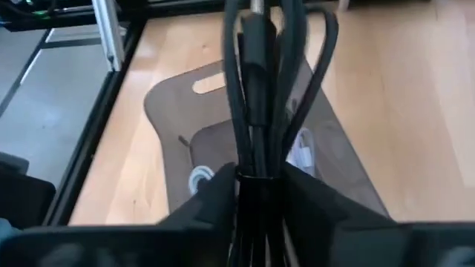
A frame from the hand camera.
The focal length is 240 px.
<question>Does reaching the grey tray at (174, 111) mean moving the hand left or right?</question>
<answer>left</answer>
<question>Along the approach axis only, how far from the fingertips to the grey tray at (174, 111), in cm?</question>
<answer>12.8</answer>
